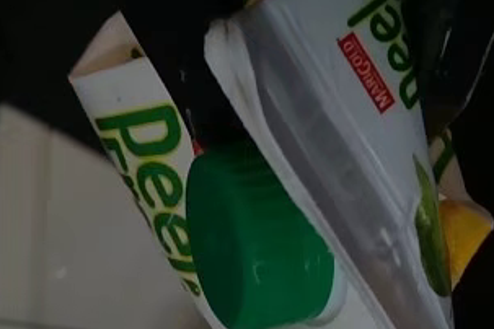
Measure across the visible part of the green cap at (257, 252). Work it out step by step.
Real span ~ 2.6 cm
Edge pixels: (207, 152), (293, 324)
Span in the image = sqrt((293 - 207)**2 + (324 - 152)**2) = 192 px
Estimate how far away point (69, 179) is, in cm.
70.0
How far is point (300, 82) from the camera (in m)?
0.07
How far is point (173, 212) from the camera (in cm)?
11.3
